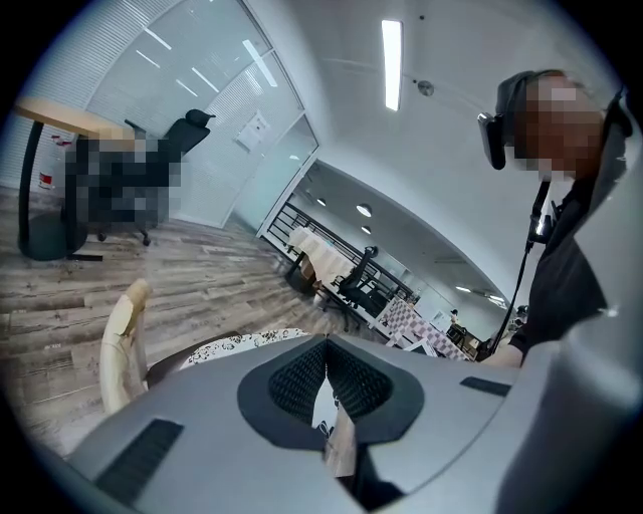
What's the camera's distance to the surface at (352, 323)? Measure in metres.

Somewhere near 2.25 m.

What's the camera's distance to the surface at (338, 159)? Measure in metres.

2.90 m.

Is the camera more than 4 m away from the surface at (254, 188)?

no

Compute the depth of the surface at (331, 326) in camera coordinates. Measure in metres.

Looks like 1.81 m.

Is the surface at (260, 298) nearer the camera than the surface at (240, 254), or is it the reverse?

Looks like the surface at (260, 298).

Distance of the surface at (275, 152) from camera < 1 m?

no

